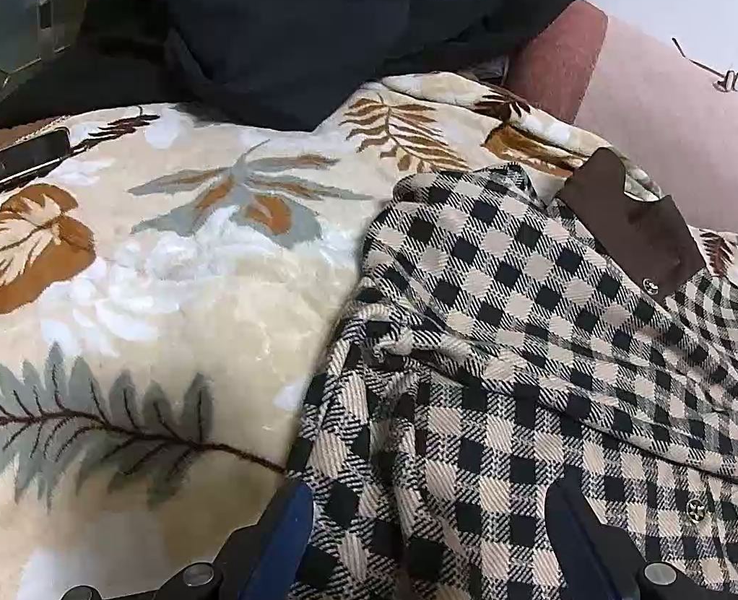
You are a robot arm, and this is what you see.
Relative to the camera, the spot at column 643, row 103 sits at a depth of 46 cm.
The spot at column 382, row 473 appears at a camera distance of 15 cm.
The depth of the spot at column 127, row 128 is 36 cm.
